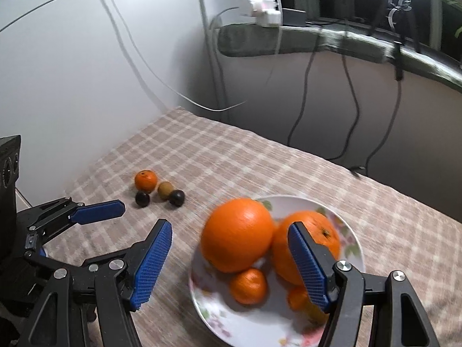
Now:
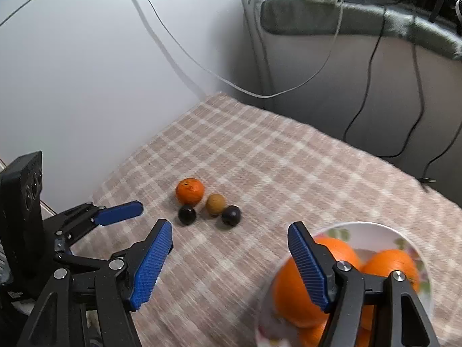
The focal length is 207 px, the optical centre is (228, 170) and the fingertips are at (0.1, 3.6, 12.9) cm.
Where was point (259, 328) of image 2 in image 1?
[192, 278]
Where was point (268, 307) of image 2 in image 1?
[201, 261]
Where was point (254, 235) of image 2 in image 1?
[194, 212]
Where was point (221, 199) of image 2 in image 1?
[169, 185]
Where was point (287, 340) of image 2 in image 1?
[219, 293]
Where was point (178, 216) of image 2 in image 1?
[135, 200]
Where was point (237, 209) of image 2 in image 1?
[181, 192]
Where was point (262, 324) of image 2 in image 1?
[195, 274]
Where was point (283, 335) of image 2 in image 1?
[215, 289]
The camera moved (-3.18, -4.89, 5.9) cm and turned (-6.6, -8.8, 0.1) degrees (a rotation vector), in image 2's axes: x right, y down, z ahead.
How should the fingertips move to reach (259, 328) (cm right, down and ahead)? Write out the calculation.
In image 1: (192, 278)
Lens distortion: too large to triangulate
Depth ~ 13.3 cm
Right of the camera ~ 2.5 cm
Down from the camera ~ 13.0 cm
From the fingertips = (right, down, depth) - fingertips = (2.5, 13.0, 13.3) - (0.1, 3.6, 12.9) = (2.4, 9.4, 0.4) cm
Between the fingers? no
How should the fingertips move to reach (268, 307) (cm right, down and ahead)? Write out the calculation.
In image 1: (201, 261)
Lens distortion: too large to triangulate
Depth ~ 14.7 cm
Right of the camera ~ 3.5 cm
Down from the camera ~ 11.7 cm
From the fingertips = (right, down, depth) - fingertips = (3.5, 11.7, 14.7) - (0.1, 3.6, 12.9) = (3.4, 8.1, 1.8) cm
Between the fingers? no
